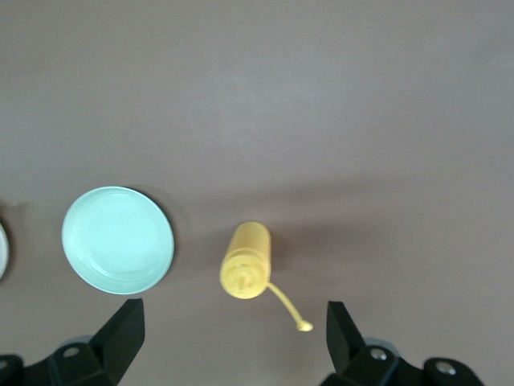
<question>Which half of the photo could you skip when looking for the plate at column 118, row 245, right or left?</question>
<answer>Right.</answer>
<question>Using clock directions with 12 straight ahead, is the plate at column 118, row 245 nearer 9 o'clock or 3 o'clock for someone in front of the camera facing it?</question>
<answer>3 o'clock.</answer>
